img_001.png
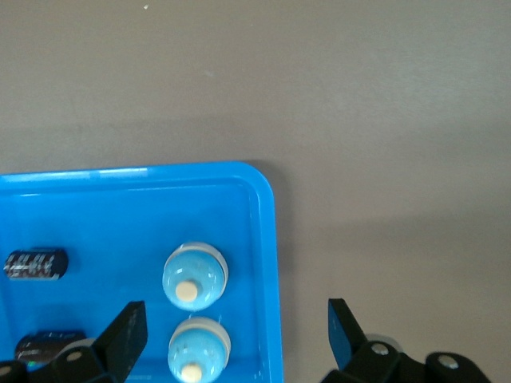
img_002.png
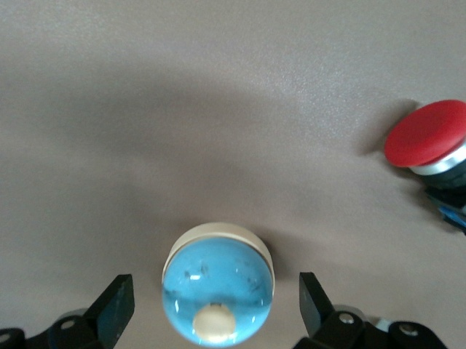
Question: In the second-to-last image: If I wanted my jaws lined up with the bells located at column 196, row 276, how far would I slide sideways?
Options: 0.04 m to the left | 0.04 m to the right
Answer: 0.04 m to the left

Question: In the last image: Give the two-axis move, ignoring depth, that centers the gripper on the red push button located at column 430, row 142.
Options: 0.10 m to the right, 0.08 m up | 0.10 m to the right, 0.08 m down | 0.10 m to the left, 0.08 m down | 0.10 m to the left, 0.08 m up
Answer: 0.10 m to the right, 0.08 m up

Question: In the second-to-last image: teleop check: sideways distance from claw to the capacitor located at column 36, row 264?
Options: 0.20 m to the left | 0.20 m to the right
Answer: 0.20 m to the left

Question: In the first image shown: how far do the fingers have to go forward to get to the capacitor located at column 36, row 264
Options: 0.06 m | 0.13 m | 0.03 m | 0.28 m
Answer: 0.13 m

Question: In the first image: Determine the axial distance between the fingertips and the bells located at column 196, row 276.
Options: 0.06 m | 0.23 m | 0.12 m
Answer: 0.12 m

